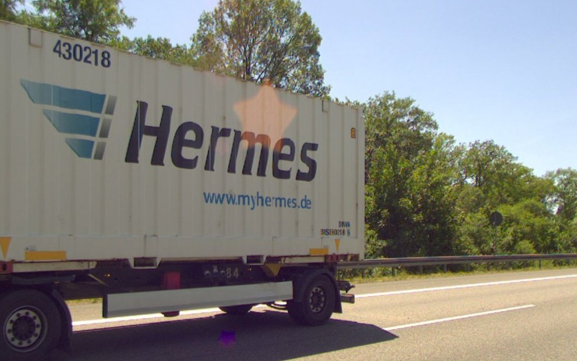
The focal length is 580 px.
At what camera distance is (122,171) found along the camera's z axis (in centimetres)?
728

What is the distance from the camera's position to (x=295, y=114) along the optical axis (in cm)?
975

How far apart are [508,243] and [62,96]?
34.2 meters

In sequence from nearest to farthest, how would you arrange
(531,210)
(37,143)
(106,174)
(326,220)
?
(37,143) < (106,174) < (326,220) < (531,210)

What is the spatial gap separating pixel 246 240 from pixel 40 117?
3530 millimetres

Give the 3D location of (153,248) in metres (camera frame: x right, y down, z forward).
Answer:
(-1.80, 0.87, 7.51)

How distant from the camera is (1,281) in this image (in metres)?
6.67

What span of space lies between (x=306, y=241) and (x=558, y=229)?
3896cm

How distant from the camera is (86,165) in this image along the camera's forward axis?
22.8 feet

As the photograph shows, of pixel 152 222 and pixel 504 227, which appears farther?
pixel 504 227

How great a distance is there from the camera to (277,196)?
9350 mm

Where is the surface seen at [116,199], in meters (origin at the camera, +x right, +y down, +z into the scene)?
(-2.20, 0.22, 7.19)

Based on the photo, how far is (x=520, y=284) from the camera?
1929 cm

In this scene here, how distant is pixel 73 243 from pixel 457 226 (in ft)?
89.4

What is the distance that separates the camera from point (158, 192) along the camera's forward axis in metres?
7.69

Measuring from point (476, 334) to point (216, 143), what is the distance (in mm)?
4804

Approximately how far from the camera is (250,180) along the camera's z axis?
29.2 ft

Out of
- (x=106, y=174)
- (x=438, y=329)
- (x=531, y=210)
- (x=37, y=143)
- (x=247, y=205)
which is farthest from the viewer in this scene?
(x=531, y=210)

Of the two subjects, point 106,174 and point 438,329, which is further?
point 438,329

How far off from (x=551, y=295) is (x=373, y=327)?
7904mm

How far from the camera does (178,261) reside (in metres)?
8.86

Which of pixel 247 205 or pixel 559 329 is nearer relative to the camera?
pixel 247 205

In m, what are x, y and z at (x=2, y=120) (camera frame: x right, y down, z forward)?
(-3.18, -0.66, 6.24)
